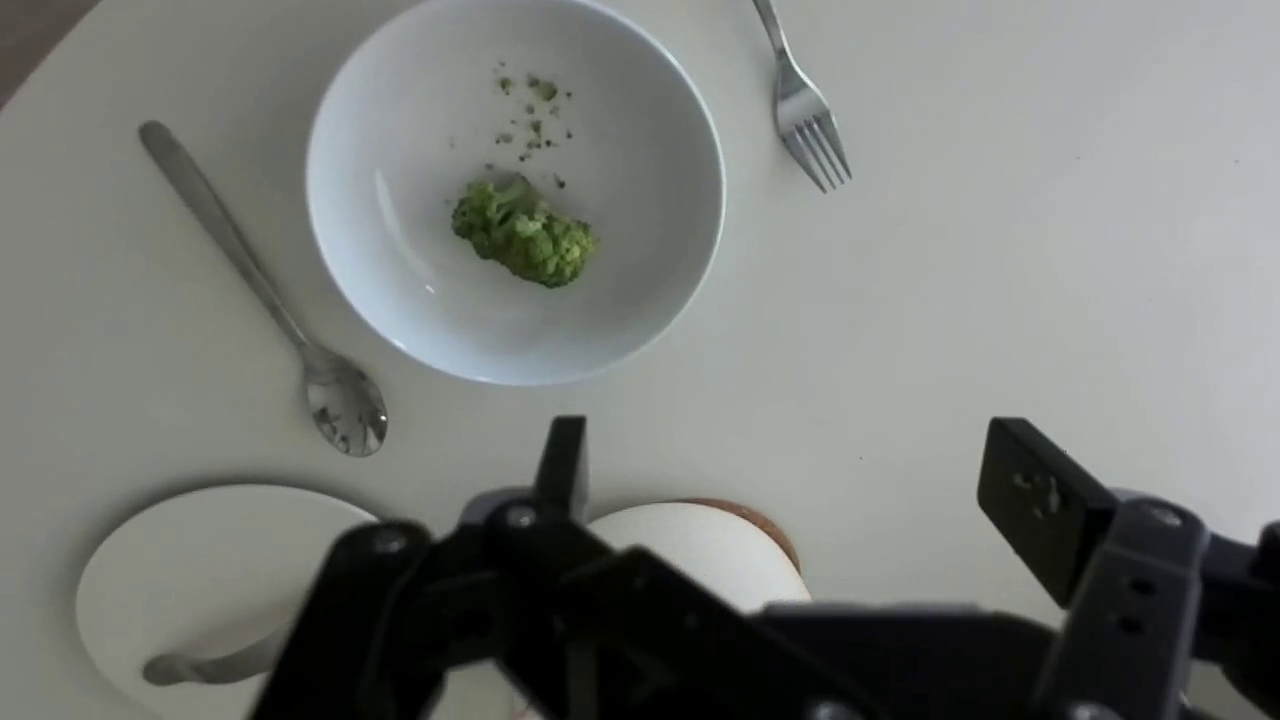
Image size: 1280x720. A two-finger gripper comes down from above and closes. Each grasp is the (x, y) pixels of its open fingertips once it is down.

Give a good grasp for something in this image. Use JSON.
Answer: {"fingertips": [[493, 273], [555, 178]]}

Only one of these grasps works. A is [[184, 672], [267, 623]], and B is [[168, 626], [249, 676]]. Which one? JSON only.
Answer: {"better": "B", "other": "too_narrow"}

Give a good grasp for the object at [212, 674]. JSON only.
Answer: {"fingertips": [[197, 613], [251, 681]]}

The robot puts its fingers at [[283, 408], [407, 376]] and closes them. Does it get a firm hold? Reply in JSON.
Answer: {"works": true}

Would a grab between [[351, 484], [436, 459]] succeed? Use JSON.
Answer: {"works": false, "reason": "misses"}

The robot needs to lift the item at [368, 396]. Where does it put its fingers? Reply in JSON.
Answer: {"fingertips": [[297, 409], [400, 386]]}

